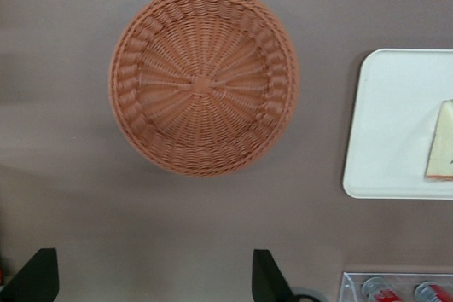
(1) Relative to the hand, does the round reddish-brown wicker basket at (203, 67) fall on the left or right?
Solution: To grasp the round reddish-brown wicker basket at (203, 67), the jaws have to slide right.
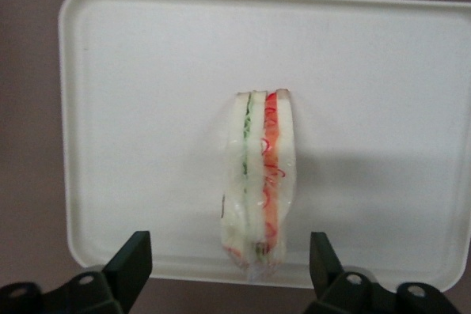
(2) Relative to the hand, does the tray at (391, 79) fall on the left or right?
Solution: To grasp the tray at (391, 79), the jaws have to slide right.
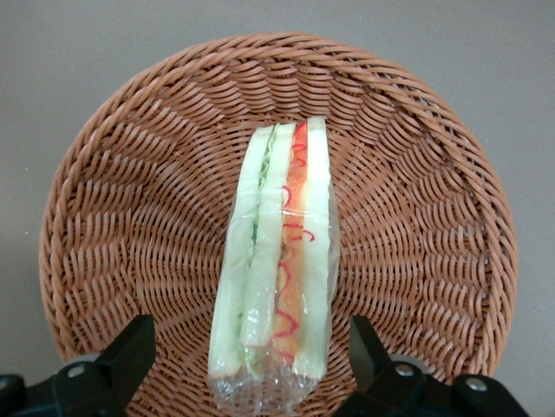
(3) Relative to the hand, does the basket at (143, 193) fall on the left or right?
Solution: To grasp the basket at (143, 193), the jaws have to slide left.
